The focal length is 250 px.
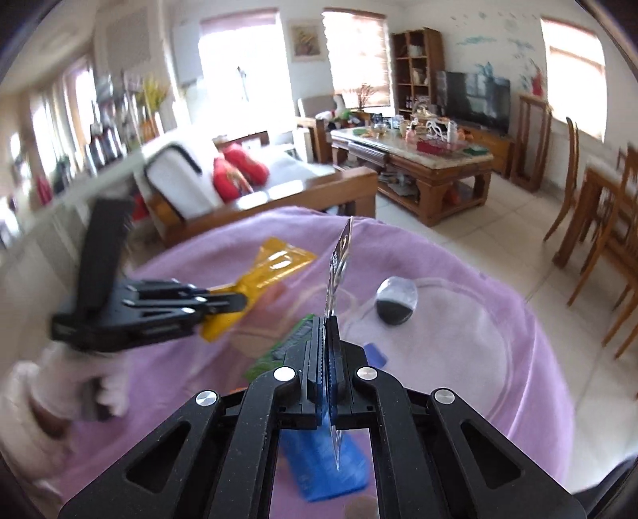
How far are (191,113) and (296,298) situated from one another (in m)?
3.398

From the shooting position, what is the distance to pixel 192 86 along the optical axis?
2220 millimetres

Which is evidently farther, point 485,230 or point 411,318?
point 485,230

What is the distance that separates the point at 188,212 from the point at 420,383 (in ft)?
3.146

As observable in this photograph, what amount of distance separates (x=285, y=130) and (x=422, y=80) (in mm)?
2317

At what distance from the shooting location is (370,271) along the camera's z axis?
0.268 metres

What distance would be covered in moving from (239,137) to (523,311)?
2882mm

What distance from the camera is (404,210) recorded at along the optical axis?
177.8cm

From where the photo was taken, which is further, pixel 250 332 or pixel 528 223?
pixel 528 223

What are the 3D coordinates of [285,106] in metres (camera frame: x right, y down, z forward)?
(-0.467, -2.250, 2.927)

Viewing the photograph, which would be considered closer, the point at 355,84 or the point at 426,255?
the point at 426,255

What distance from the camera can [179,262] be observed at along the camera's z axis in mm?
341

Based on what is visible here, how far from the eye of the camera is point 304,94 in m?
2.898

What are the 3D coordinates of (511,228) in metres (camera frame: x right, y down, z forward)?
(1.520, -0.302, 1.491)

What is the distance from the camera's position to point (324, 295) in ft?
0.835

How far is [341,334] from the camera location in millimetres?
218

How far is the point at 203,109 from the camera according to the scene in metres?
2.487

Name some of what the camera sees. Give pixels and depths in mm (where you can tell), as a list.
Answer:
- yellow wrapper (275,266): 238 mm
- thin black-and-yellow printed package (339,260)
